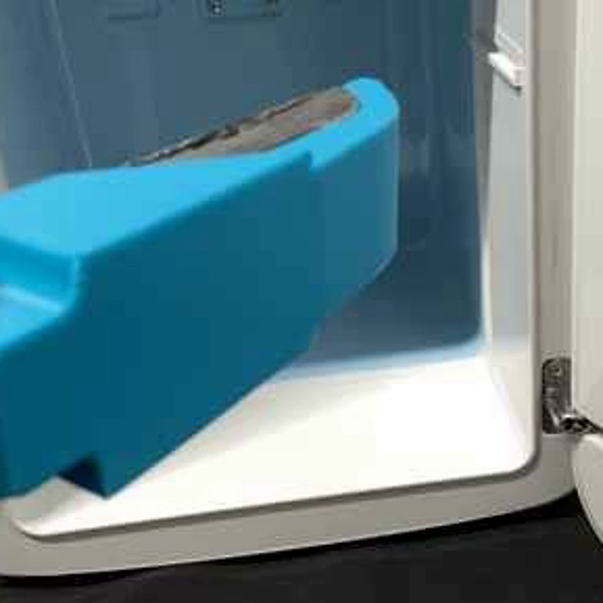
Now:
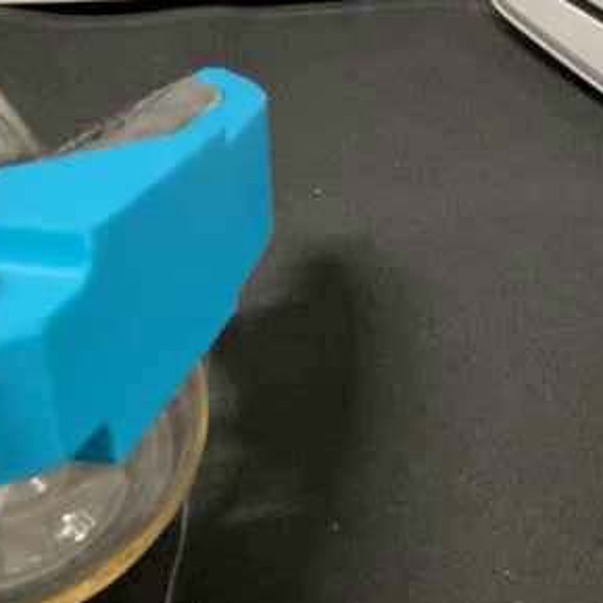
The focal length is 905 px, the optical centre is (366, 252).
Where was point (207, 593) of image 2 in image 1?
out of view
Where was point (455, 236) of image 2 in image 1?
out of view
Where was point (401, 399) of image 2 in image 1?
out of view
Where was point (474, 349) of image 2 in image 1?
out of view
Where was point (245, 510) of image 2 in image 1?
out of view
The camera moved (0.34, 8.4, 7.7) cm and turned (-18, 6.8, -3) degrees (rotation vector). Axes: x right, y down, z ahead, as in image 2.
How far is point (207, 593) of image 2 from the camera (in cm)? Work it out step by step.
Same point in image 1: out of view, so can't triangulate
Depth by eye ≈ 17.2 cm
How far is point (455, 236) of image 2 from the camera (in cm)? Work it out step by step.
Same point in image 1: out of view, so can't triangulate
Depth by eye ≈ 24.0 cm
